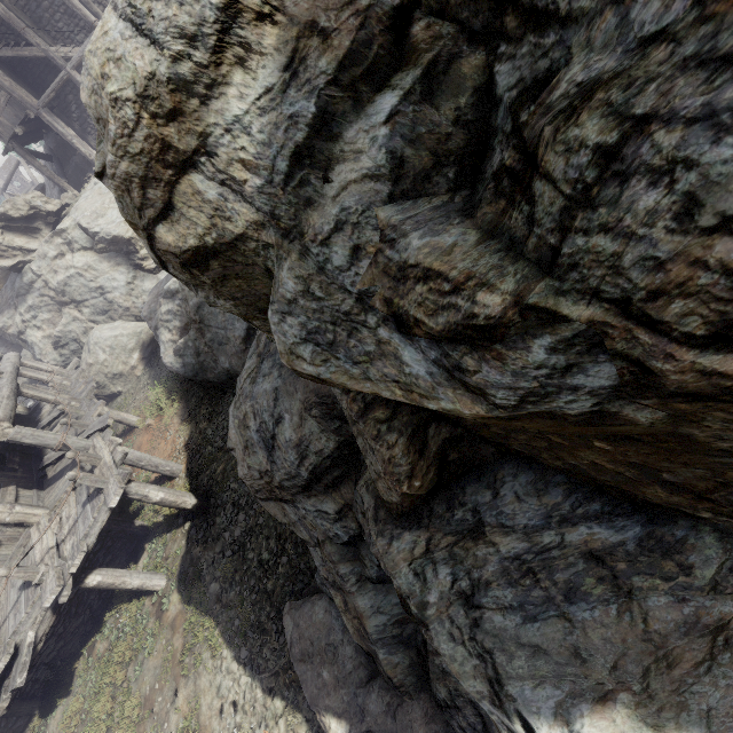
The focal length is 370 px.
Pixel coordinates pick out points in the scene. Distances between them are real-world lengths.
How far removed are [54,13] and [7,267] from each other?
1210 centimetres

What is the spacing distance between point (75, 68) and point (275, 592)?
23462 mm

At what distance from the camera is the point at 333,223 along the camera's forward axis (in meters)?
1.44

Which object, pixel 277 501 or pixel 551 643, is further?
pixel 277 501

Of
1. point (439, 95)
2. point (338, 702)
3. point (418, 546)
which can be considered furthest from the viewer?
point (338, 702)

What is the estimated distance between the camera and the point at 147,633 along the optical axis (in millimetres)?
9094

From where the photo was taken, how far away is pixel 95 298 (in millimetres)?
17203

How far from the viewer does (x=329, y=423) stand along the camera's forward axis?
4.59m

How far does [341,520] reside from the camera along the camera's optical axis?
5.03 metres

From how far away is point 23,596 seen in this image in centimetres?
821

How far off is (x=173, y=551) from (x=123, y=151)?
36.3ft

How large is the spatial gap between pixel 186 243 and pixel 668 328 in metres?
2.09

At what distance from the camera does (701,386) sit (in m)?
0.97

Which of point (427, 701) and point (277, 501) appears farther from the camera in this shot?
point (277, 501)

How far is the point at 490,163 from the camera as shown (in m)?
1.21

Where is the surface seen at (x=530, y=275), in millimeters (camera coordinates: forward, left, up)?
(1142, -512, 284)

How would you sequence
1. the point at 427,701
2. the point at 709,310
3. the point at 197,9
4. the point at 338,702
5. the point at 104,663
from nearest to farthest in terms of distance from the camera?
1. the point at 709,310
2. the point at 197,9
3. the point at 427,701
4. the point at 338,702
5. the point at 104,663

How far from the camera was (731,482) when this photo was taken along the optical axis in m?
1.67

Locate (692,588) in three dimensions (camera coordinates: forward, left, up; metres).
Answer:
(2.13, -1.89, -1.29)

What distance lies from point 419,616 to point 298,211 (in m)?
3.00

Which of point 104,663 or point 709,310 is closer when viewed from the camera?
point 709,310

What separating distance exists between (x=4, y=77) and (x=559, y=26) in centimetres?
2551

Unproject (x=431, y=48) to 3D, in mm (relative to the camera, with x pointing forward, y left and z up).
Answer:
(1216, -215, 1054)
